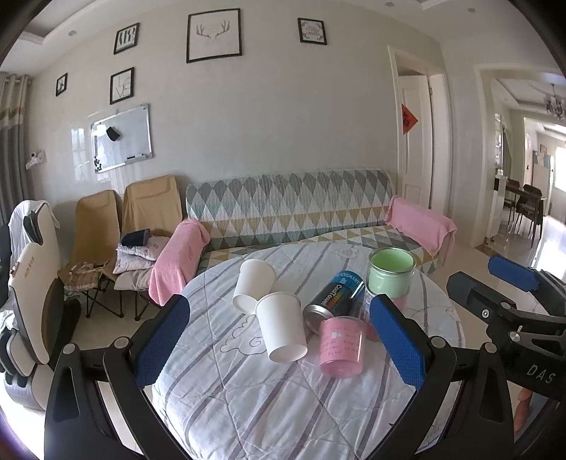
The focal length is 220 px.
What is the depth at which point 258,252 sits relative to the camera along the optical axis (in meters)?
0.60

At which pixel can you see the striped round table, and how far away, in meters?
(248,407), 0.200 meters

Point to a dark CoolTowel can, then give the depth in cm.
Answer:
(334, 295), 31.3 cm

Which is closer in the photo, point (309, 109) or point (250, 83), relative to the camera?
point (250, 83)

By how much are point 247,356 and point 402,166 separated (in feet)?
6.89

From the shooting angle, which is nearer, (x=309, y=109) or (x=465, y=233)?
(x=309, y=109)

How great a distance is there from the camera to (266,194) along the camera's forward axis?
1.46 meters

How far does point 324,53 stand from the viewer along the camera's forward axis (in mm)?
1301

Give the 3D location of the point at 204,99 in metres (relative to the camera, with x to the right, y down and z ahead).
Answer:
(-0.532, -0.974, 1.306)

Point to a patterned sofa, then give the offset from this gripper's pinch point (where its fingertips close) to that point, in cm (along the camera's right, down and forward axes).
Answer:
(294, 212), offset (11.0, -17.3, 135.6)

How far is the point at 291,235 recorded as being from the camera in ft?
4.91

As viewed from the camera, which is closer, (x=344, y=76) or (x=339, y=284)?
(x=339, y=284)

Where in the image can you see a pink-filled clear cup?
(342, 348)

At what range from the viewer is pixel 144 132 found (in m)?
1.29

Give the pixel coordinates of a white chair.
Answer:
(32, 283)

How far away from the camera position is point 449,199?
2.02 m

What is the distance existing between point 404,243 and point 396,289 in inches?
47.01

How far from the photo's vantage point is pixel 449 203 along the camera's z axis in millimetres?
2037

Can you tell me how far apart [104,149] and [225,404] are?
1918mm

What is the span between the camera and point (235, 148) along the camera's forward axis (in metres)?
1.48

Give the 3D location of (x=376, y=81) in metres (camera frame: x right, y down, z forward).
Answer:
(0.876, -1.344, 1.445)

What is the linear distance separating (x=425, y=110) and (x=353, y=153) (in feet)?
4.98
